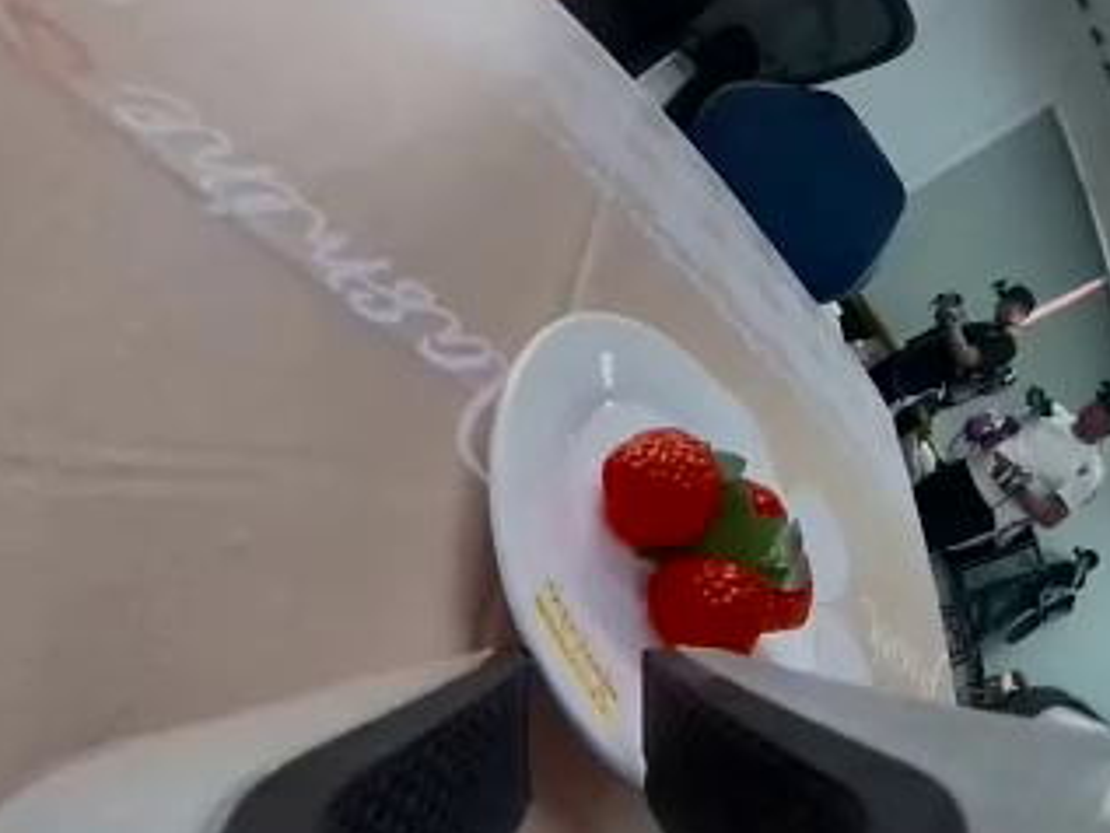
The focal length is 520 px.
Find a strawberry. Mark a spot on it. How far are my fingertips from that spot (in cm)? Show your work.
Where the fingertips would meet: at (628, 634), depth ≈ 11.0 cm
Strawberry: at (656, 477), depth ≈ 12.8 cm
Forward = object depth − fingertip depth = 12.8 − 11.0 = 1.8 cm
Right of the fingertips ≈ 0.8 cm
Down from the fingertips ≈ -3.2 cm
Straight-line distance = √(forward² + right² + down²) = √(1.8² + 0.8² + (-3.2)²) = 3.8 cm
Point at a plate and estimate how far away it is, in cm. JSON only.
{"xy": [597, 379], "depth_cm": 16.7}
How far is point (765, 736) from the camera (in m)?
0.06
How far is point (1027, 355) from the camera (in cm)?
378.7
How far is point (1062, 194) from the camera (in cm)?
289.9
